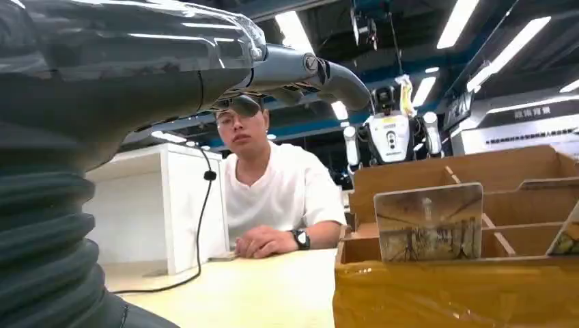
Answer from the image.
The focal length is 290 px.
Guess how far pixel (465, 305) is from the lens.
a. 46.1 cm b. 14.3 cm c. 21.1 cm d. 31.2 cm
b. 14.3 cm
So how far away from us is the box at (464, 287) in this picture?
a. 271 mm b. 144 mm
b. 144 mm
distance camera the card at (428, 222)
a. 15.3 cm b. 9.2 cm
a. 15.3 cm
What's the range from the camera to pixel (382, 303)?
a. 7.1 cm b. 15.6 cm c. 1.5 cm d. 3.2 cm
b. 15.6 cm
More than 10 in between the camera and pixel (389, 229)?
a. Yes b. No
b. No
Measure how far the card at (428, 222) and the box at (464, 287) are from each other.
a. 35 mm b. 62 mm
a. 35 mm
